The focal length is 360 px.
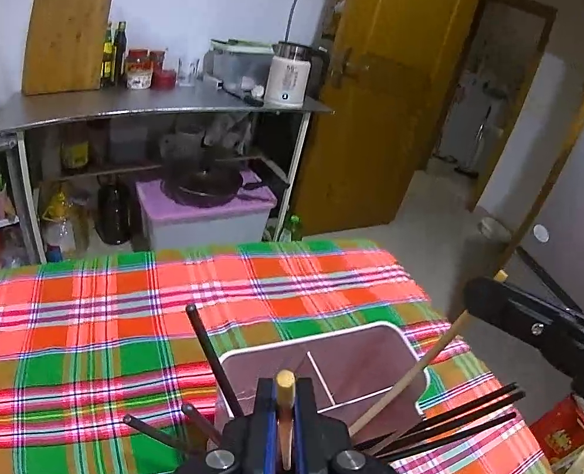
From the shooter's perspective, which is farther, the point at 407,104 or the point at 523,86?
the point at 523,86

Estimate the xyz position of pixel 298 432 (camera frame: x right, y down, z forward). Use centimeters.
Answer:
(0.2, 5.2, 8.7)

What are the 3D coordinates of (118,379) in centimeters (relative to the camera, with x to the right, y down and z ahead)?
(-17.5, 13.7, 30.9)

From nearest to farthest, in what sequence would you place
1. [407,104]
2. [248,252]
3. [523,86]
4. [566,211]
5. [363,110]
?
1. [248,252]
2. [566,211]
3. [363,110]
4. [407,104]
5. [523,86]

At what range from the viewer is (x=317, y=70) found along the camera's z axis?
124.9cm

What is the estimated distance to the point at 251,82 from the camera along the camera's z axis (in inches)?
52.82

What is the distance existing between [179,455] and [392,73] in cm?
169.3

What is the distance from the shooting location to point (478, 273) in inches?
81.80

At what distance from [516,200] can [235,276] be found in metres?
2.830

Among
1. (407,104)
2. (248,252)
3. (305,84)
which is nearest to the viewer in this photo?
(248,252)

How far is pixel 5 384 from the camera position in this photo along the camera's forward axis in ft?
0.858

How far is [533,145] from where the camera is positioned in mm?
2314

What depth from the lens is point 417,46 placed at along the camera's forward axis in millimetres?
1500

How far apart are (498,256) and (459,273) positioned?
0.615 metres

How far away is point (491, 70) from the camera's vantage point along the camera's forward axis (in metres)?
3.164

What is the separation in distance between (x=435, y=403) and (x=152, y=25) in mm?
1540

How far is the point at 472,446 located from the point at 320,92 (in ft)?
4.477

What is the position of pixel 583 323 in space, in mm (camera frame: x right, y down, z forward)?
(147, 36, 134)

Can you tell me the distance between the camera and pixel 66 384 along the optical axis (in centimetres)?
28.6

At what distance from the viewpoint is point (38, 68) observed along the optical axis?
101.6 centimetres

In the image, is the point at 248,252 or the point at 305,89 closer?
the point at 248,252

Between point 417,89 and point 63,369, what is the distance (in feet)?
6.126

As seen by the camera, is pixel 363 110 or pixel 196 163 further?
pixel 363 110
